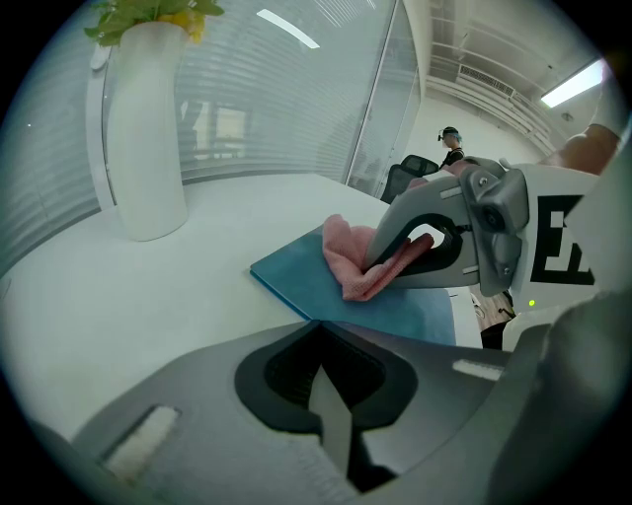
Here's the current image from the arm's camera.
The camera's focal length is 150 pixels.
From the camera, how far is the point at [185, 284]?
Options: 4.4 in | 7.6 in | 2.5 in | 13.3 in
4.4 in
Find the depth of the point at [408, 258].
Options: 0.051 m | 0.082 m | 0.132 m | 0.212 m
0.132 m
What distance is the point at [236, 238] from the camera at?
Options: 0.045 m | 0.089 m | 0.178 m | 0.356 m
0.178 m
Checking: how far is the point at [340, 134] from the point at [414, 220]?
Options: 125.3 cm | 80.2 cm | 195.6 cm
80.2 cm
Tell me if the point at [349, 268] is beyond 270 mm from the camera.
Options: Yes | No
No
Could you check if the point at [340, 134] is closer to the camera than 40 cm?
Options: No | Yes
No
